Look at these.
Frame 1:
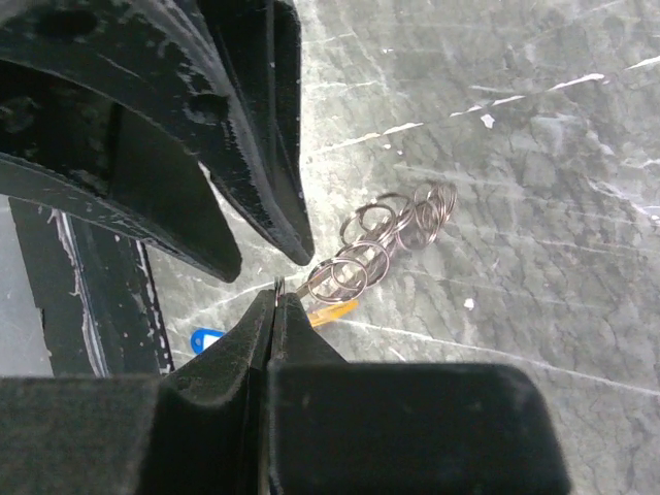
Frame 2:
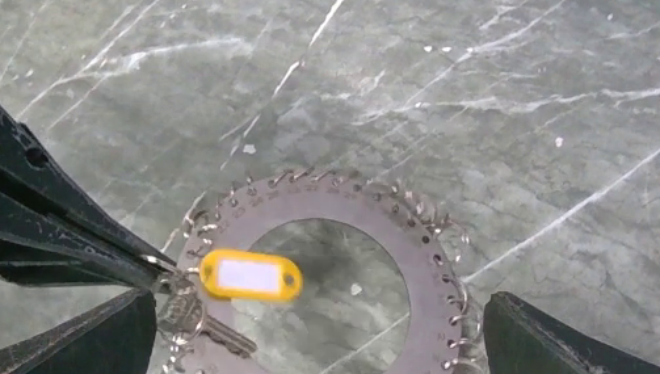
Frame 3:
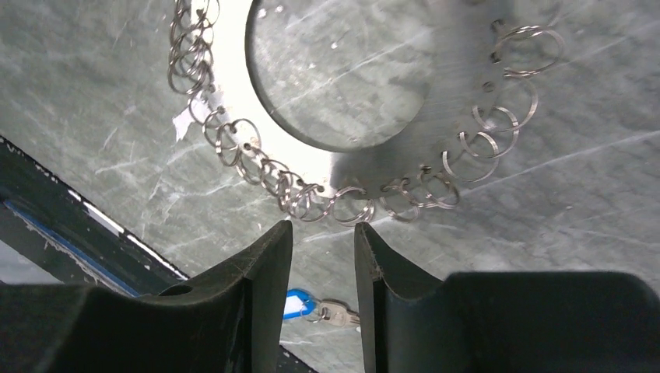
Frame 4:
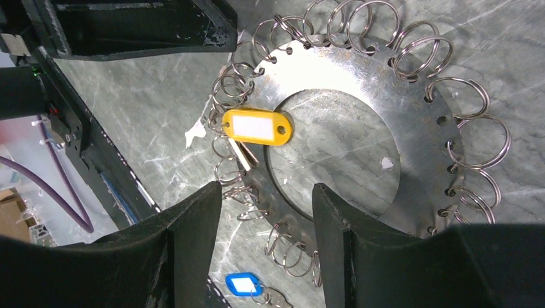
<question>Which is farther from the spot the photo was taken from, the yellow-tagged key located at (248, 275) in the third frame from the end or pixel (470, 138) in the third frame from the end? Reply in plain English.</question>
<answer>For the yellow-tagged key located at (248, 275) in the third frame from the end versus pixel (470, 138) in the third frame from the end, the deeper object is pixel (470, 138) in the third frame from the end.</answer>
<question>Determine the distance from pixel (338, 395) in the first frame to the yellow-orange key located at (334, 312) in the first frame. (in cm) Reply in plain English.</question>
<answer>Measured in 3D, the distance from pixel (338, 395) in the first frame to the yellow-orange key located at (334, 312) in the first frame is 27.7 centimeters.</answer>
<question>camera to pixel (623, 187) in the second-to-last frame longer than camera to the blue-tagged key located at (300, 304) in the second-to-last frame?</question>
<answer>no</answer>
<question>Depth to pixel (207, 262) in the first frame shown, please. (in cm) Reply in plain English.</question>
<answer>Pixel (207, 262) in the first frame shown has a depth from the camera of 14.0 centimeters.</answer>
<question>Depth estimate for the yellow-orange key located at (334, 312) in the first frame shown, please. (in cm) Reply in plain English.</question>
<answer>The yellow-orange key located at (334, 312) in the first frame shown appears at a camera distance of 30.8 centimeters.</answer>
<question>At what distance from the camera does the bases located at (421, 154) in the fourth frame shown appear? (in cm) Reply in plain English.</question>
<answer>The depth at the bases located at (421, 154) in the fourth frame shown is 13.3 centimeters.</answer>
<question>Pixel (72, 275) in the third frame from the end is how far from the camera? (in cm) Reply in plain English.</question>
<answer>The estimated depth of pixel (72, 275) in the third frame from the end from the camera is 26.7 centimeters.</answer>
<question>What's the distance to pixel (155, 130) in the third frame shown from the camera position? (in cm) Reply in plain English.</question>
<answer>Pixel (155, 130) in the third frame shown sits 19.9 centimeters from the camera.</answer>
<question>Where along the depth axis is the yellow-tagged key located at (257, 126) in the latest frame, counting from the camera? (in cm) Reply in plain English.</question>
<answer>The yellow-tagged key located at (257, 126) in the latest frame lies at roughly 17.7 centimeters from the camera.</answer>
